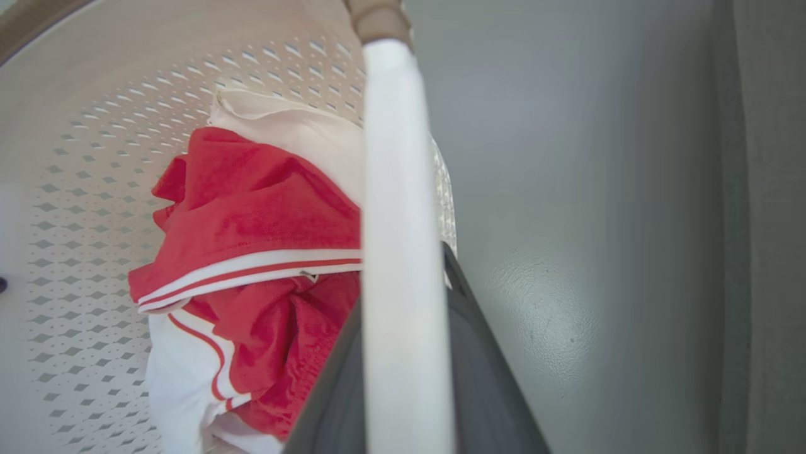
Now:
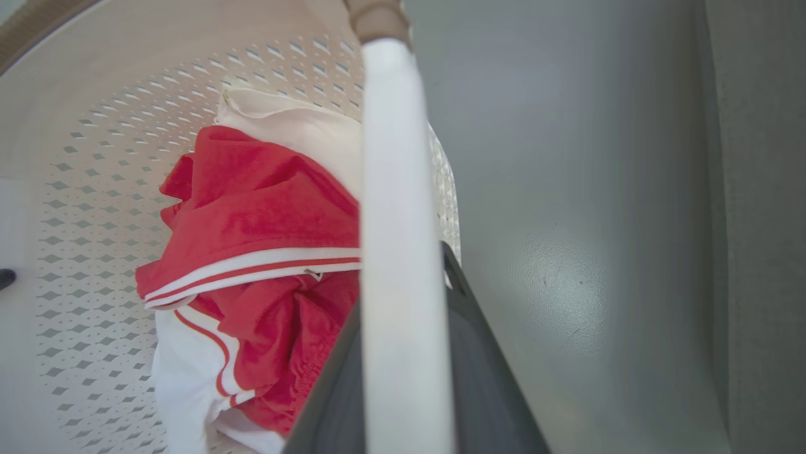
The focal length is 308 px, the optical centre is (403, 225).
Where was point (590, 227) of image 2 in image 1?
[605, 287]
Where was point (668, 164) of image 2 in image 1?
[706, 216]
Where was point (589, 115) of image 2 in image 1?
[610, 145]
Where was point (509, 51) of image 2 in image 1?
[516, 57]
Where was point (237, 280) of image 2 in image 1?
moved
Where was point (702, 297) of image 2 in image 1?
[741, 392]
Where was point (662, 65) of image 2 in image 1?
[702, 91]
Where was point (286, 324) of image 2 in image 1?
moved
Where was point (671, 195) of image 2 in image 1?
[709, 256]
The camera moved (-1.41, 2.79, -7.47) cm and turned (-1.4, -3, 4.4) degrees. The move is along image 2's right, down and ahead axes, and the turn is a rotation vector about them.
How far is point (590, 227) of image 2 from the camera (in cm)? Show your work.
In image 1: (605, 287)
Lens distortion: small
Without the rotation = (605, 287) rotated by (1.4, 3, -4.4) degrees = (632, 265)
Disparity in x = 632 - 590 = 42 px
Pixels from centre = 632 - 403 = 229 px
Depth = (focal length · move right - pixels from centre · move ahead) / disparity = (308 · (-1.41) - 229 · (-7.47)) / 42 = (-434.28 - (-1710.63)) / 42 = 1276.35 / 42 = 30.4 cm
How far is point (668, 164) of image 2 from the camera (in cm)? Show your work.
In image 1: (706, 216)
Lens distortion: too large to triangulate
Estimated depth ≈ 28.6 cm
